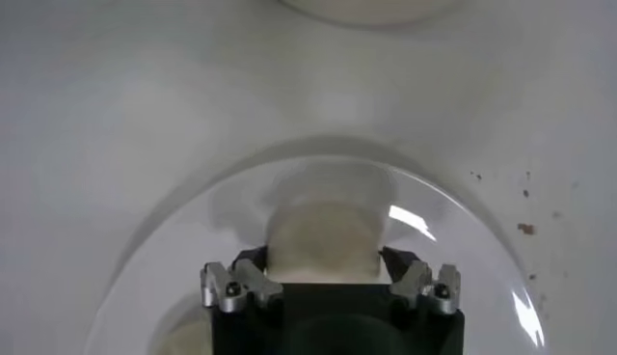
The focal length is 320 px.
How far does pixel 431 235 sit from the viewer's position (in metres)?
0.240

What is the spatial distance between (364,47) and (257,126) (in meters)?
0.114

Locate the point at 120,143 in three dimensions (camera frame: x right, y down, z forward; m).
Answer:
(-0.145, -0.027, 0.237)

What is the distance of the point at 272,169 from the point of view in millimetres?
226

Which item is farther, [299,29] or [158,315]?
[299,29]

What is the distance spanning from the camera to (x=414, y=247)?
0.788 ft

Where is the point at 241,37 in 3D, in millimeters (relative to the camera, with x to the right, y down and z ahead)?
(-58, -116, 258)

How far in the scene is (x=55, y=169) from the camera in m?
0.230

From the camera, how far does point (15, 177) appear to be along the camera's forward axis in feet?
0.743

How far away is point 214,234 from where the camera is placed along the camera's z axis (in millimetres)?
223

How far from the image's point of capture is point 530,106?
27.8 cm

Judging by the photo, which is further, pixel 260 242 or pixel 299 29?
pixel 299 29

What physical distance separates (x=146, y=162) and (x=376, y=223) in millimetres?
180

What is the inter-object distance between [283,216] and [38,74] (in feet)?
0.708

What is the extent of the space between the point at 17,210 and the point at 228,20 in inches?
8.32

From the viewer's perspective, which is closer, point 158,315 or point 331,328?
point 331,328

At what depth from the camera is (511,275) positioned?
0.236m
